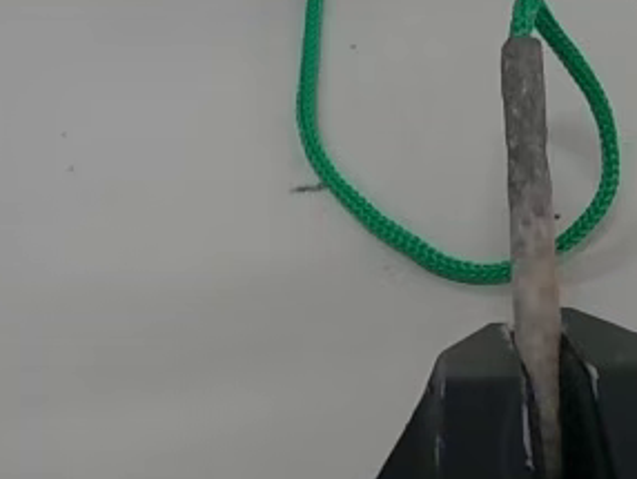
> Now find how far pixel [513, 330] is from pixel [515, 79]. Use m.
About 0.030 m apart.
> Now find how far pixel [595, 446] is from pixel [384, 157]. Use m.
About 0.066 m apart.
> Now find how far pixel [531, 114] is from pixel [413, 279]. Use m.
About 0.030 m apart.
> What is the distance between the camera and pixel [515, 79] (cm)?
Looks like 10.0 cm.
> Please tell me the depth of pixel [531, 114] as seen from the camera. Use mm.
It's 98 mm away.
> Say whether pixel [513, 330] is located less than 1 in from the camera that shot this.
no
